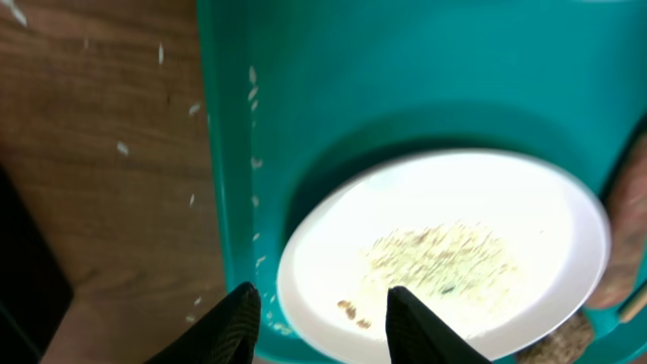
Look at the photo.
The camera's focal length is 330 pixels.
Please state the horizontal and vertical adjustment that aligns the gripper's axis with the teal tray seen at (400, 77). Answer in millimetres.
Move 36 millimetres right and 49 millimetres up.

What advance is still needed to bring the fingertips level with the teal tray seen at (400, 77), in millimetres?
86 millimetres forward.

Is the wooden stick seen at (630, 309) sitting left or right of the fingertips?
Right, that's it.

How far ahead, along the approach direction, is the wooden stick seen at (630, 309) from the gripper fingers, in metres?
Still 0.101 metres.

